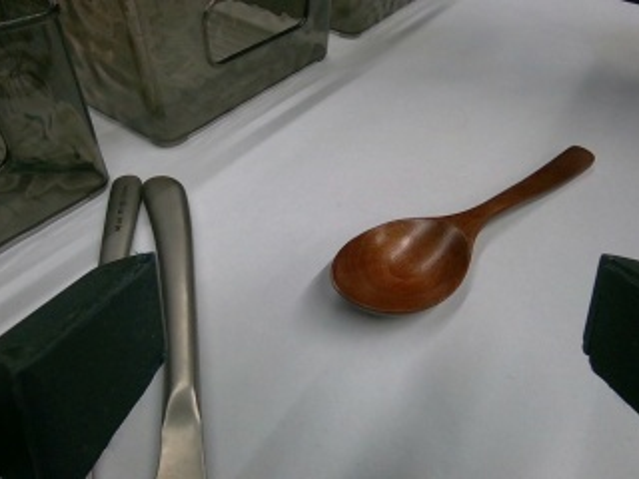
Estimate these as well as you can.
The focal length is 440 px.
<question>Work out how far the brown wooden spoon at pixel <412, 260> is from the camera's viewpoint.
A) 9.8 centimeters
B) 29.7 centimeters
C) 17.1 centimeters</question>
<answer>C</answer>
<question>Which of the spot at pixel <292, 204> and the spot at pixel <496, 378> is at the greater distance from the camera?
A) the spot at pixel <292, 204>
B) the spot at pixel <496, 378></question>
<answer>A</answer>
<question>What distance separates the spot at pixel <504, 104> from the camera?
A) 41.9 centimeters
B) 19.1 centimeters
C) 28.3 centimeters</question>
<answer>C</answer>
